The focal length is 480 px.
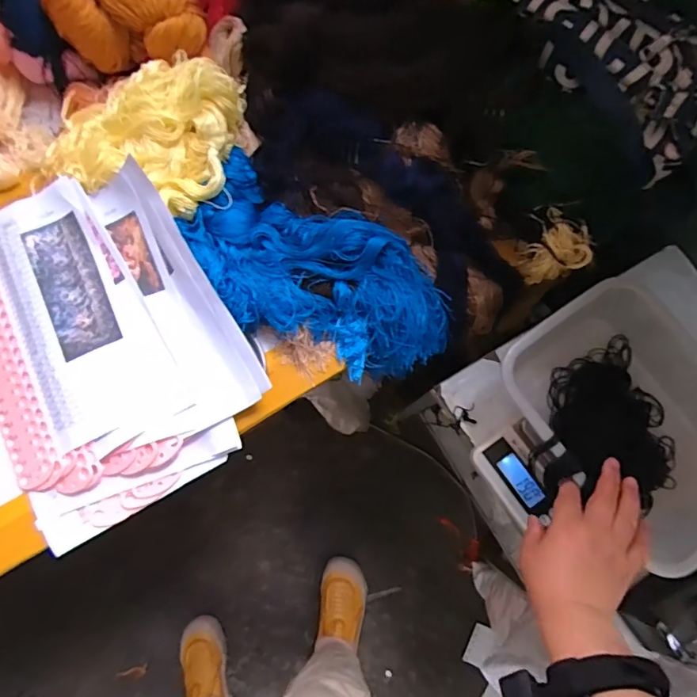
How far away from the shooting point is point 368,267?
0.535m

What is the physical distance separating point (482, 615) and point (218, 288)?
0.970 meters

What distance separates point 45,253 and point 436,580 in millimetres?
1027

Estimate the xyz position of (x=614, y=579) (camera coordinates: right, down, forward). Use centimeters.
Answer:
(23.7, 20.6, 42.4)

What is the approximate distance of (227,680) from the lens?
1.063 m

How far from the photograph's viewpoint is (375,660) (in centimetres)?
107.7

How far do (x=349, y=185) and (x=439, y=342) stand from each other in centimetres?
20.8

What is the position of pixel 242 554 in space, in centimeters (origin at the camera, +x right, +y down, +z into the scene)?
(-24.5, 47.9, 110.2)

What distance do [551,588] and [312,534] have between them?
79.6cm

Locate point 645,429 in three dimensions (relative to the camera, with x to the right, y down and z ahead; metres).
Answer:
(0.350, 0.096, 0.561)

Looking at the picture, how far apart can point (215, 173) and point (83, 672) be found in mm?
1231

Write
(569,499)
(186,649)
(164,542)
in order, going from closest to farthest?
(569,499) → (186,649) → (164,542)

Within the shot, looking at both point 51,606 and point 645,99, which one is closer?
point 645,99

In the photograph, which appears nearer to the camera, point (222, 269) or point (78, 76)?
point (222, 269)

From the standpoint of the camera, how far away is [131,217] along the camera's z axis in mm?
547

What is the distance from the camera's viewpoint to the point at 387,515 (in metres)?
1.158

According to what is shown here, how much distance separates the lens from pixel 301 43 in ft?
1.690

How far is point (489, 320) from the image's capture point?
58.8 centimetres

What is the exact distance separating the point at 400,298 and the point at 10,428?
1.532ft

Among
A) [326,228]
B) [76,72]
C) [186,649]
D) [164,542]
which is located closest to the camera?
[326,228]

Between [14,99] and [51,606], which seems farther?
[51,606]

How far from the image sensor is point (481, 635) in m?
1.053

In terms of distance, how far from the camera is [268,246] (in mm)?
551
